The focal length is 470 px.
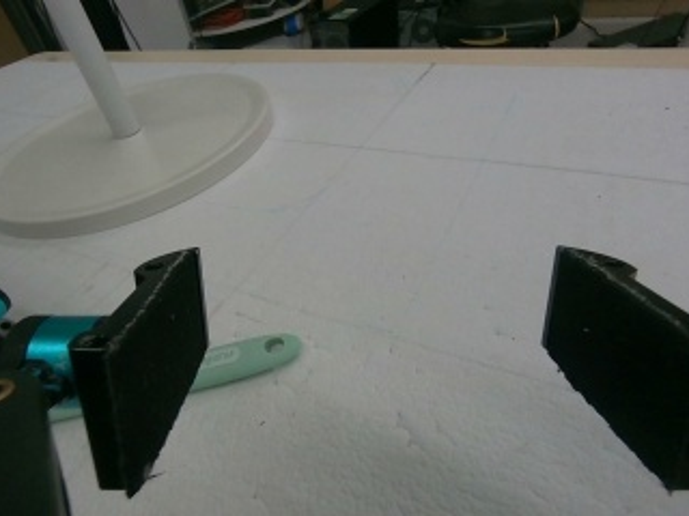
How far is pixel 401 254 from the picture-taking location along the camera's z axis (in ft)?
0.668

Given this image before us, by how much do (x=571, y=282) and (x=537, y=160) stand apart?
0.166m

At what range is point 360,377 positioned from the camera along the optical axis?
0.525 feet

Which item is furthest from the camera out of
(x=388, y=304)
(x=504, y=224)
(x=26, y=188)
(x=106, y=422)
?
(x=26, y=188)

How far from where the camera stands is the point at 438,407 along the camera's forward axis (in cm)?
14.8

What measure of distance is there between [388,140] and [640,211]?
0.137 metres

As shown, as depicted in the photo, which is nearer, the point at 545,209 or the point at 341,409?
the point at 341,409

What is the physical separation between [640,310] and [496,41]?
1.045 meters

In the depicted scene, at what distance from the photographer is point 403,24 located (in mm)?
1504

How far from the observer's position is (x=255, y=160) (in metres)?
0.291

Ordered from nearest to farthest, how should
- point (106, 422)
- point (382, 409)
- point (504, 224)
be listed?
point (106, 422) < point (382, 409) < point (504, 224)

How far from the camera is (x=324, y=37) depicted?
61.34 inches

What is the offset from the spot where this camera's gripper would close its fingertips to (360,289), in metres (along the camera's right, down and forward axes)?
(0.002, 0.006, 0.079)

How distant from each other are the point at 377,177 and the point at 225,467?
16.4 centimetres

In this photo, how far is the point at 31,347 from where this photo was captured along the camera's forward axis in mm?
71

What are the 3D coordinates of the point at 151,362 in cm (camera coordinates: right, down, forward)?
(-3.2, 1.7, 7.5)

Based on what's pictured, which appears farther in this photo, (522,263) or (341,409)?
(522,263)

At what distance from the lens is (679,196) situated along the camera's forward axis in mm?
205

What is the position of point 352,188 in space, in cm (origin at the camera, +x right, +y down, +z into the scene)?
(0.4, -3.7, 24.9)

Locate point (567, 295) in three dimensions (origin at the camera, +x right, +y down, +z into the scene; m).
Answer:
(0.045, 0.008, 0.097)

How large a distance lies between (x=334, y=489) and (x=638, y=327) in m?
0.092

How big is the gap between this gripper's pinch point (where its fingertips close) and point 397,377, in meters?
0.058

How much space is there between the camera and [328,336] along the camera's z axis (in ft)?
0.575

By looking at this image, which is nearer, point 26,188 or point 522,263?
point 522,263

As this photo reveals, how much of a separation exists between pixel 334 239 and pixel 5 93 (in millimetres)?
510

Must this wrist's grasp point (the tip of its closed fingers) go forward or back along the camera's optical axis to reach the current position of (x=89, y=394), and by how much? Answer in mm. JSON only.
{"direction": "back", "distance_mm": 49}

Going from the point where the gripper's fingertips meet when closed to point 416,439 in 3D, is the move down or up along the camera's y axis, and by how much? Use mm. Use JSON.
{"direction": "down", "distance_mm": 48}
